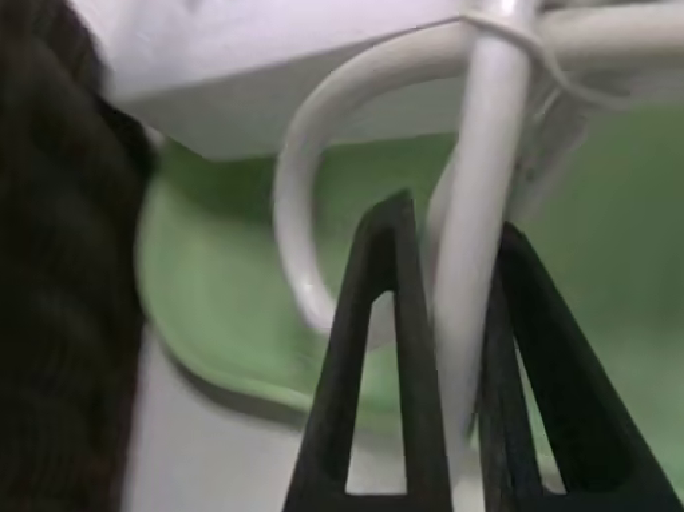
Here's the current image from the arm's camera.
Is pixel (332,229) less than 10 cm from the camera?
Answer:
No
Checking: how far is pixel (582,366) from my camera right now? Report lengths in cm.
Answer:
9.2
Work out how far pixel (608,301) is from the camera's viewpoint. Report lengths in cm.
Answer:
16.4
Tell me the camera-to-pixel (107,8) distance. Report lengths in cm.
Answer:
25.2
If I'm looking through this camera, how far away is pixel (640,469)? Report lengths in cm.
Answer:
7.9
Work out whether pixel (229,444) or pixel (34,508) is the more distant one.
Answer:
pixel (229,444)
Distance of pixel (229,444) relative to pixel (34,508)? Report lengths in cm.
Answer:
4.6
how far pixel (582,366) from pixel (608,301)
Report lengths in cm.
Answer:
7.7
